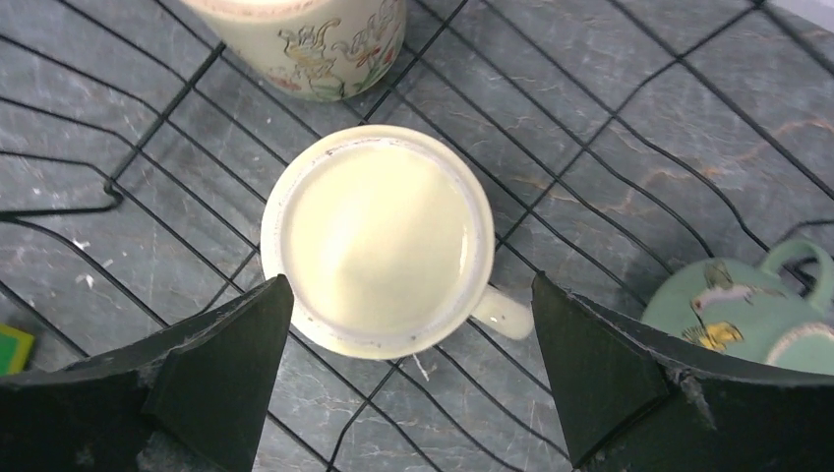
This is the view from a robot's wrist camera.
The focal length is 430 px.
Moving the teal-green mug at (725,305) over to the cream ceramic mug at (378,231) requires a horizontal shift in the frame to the left.
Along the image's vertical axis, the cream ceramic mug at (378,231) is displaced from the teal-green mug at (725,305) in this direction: up.
